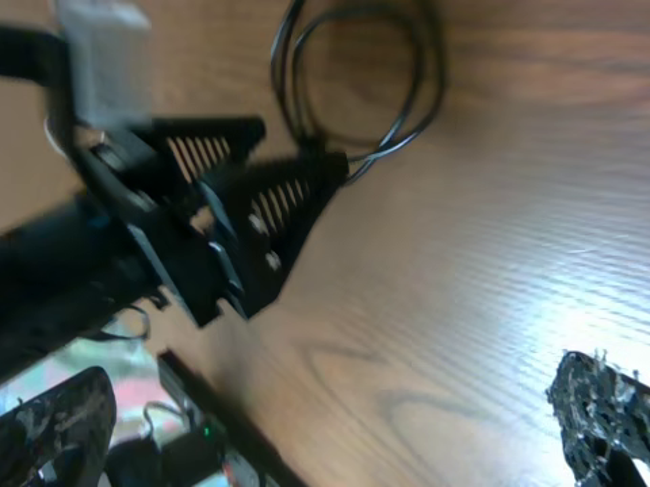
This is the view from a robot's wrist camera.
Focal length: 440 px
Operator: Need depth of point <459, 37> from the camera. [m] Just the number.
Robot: 0.225
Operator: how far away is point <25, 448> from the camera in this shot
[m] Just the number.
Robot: 0.071
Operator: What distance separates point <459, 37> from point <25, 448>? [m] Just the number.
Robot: 0.240
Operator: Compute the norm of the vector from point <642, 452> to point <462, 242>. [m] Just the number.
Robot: 0.192
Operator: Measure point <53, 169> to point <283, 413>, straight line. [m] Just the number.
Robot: 0.699
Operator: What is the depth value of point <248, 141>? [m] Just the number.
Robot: 0.273
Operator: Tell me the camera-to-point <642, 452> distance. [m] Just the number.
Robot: 0.064
